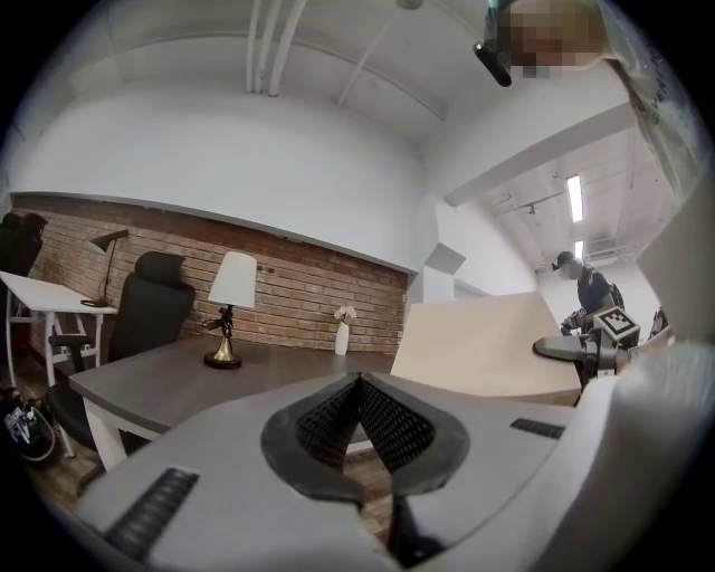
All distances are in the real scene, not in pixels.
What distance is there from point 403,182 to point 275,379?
182.5 cm

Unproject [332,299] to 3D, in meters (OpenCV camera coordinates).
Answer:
(-0.180, 0.096, 1.151)

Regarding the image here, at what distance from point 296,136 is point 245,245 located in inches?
38.57

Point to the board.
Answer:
(480, 348)

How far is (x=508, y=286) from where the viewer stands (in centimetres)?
235.1

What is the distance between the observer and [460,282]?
1626mm

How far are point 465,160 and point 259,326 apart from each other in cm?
209.3

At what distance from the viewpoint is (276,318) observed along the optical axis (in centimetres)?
96.7

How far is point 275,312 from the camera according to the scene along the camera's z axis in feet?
3.186

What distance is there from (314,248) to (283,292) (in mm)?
370

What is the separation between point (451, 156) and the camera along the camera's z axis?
1.298 metres

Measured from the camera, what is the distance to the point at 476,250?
6.229 feet

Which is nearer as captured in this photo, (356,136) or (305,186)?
(305,186)

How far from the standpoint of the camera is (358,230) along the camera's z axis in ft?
3.839

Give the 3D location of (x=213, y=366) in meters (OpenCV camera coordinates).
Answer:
(-0.468, 0.263, 0.416)

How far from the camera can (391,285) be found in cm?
139.8

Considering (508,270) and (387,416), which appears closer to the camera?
(387,416)

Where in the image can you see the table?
(169, 374)

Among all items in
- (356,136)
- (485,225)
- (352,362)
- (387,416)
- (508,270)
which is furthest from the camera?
(508,270)
